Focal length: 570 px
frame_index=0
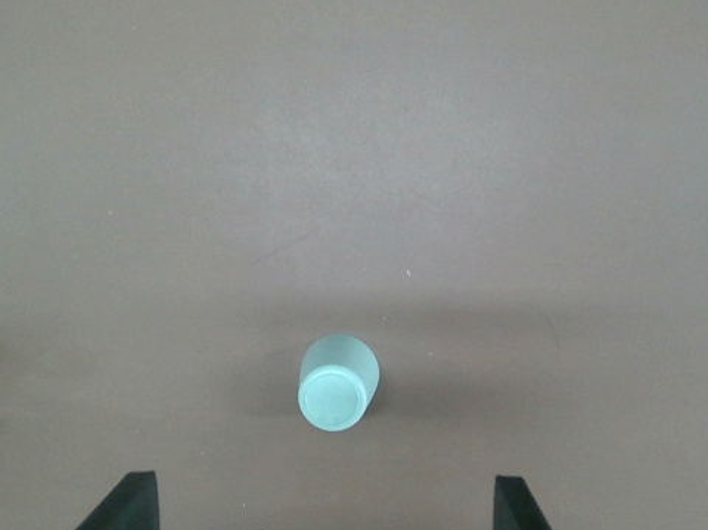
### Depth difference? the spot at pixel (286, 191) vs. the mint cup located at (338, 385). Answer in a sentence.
My estimate is 8.0 cm.

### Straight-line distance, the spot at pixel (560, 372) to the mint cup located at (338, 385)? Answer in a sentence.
That's roughly 22.3 cm.

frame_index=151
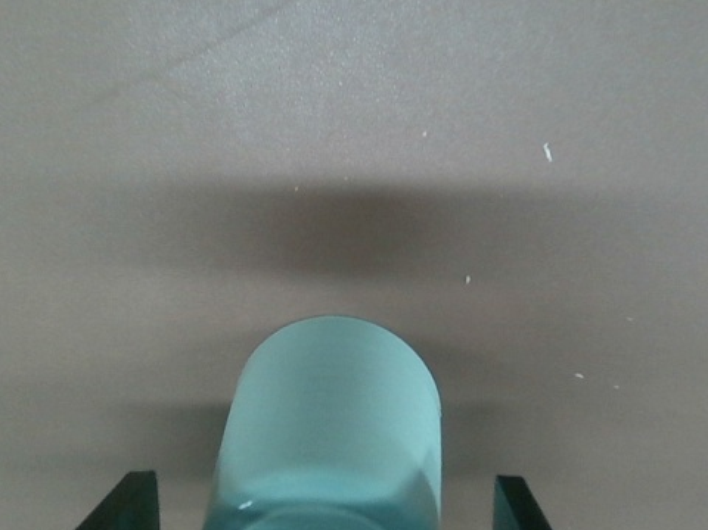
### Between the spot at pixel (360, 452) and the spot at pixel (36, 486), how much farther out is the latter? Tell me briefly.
By about 8.9 cm.

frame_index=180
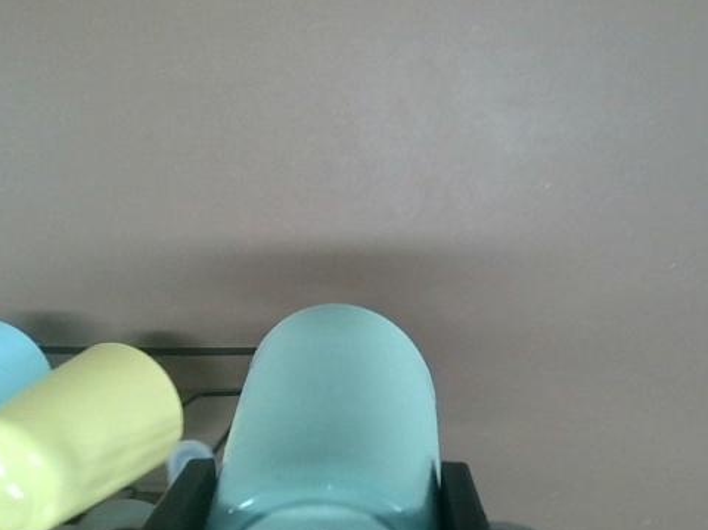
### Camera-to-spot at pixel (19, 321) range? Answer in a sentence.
That's 39.9 cm.

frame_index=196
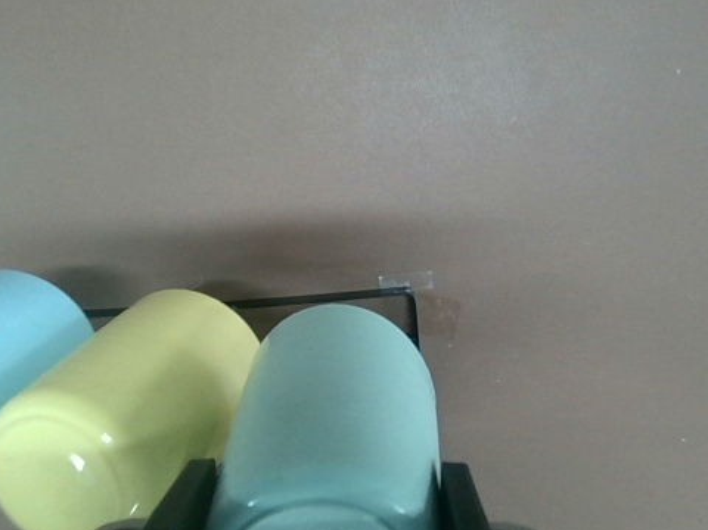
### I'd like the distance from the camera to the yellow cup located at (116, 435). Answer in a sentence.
It's about 16.0 cm away.

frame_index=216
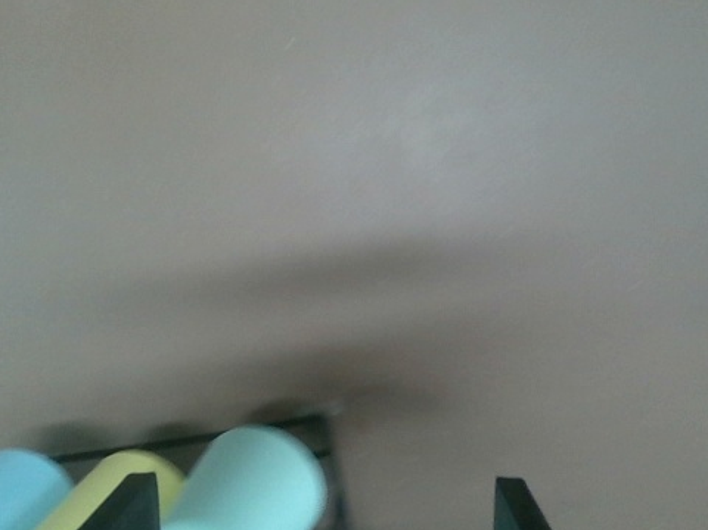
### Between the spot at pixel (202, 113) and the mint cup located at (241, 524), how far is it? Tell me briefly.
About 26.2 cm, straight-line.

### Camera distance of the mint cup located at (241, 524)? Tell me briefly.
Approximately 26.3 cm.

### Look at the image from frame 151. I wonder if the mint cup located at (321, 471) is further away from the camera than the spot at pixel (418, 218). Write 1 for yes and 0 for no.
0

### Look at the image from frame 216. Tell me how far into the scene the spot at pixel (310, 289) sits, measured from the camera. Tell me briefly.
Somewhere near 40.1 cm.

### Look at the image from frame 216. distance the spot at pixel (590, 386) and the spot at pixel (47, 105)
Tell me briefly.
About 42.6 cm apart.

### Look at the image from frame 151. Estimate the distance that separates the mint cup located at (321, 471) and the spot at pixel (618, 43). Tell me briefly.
About 15.5 cm apart.

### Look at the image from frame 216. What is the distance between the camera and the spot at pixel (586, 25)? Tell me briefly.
37.1 cm or so.

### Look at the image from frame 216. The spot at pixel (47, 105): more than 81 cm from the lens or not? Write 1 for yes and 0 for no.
0

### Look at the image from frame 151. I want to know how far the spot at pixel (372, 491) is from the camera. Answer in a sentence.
The camera is 11.7 cm from the spot at pixel (372, 491).

